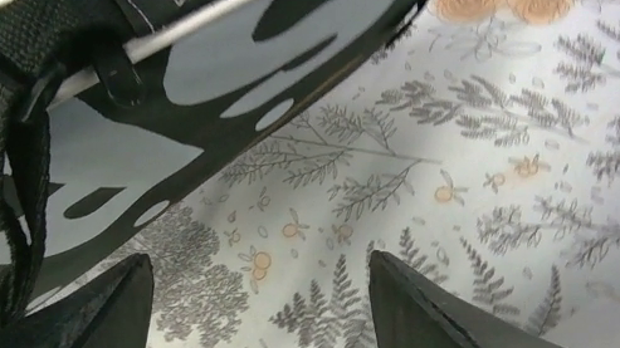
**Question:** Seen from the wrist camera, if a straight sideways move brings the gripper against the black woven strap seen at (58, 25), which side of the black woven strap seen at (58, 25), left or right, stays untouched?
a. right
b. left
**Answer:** b

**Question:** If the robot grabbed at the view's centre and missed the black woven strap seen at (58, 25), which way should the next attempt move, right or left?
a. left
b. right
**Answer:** a

